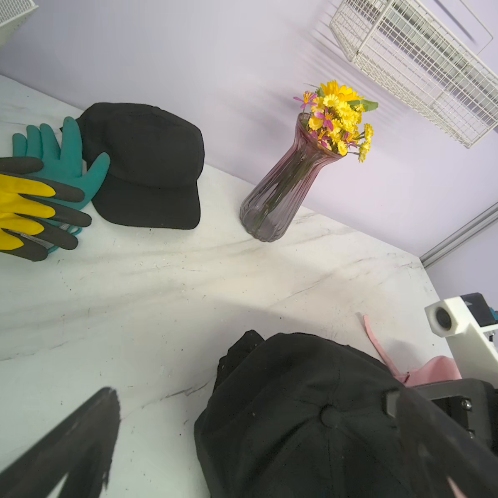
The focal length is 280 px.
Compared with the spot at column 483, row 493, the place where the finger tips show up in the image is higher.
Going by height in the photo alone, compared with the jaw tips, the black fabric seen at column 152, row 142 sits higher.
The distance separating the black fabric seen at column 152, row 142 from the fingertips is 434 mm.
